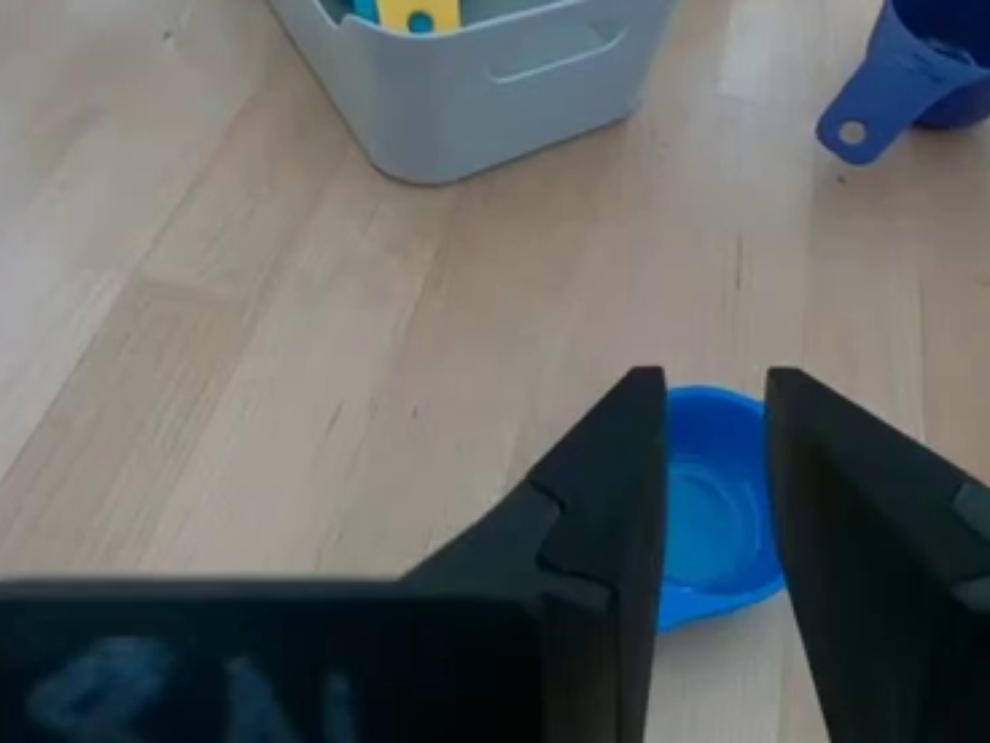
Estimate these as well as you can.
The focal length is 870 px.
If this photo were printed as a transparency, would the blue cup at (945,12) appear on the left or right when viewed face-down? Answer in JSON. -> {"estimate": "left"}
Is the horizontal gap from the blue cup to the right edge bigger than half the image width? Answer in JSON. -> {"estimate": "no"}
